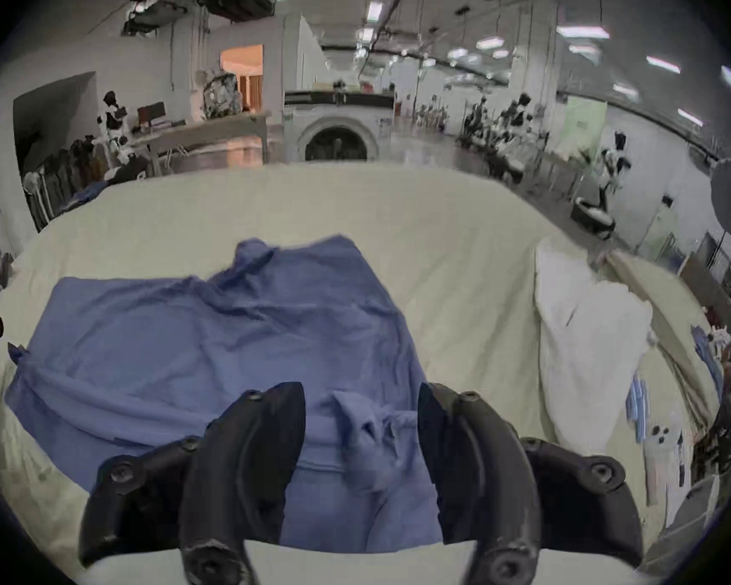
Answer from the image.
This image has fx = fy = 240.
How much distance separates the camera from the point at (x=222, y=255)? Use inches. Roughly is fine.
13 inches
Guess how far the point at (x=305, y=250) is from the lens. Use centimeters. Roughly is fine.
31 centimeters
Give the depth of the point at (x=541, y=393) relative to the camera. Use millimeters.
207 millimeters
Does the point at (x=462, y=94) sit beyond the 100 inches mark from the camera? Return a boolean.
true
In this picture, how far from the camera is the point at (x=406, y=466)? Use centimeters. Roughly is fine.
16 centimeters
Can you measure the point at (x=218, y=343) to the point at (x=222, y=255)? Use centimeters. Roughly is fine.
16 centimeters
